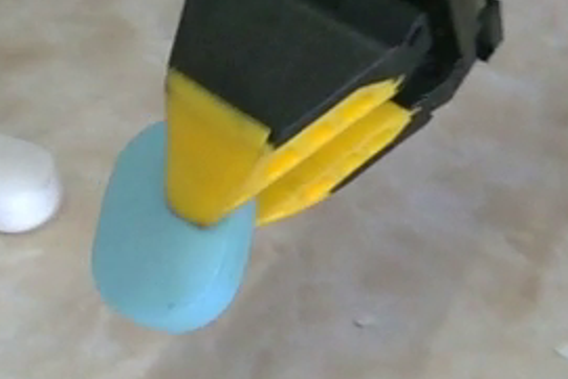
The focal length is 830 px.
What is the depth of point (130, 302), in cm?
22.0
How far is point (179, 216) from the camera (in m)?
0.22
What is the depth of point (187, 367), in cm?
30.3
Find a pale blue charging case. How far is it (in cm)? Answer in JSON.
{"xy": [168, 271], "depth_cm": 21.9}
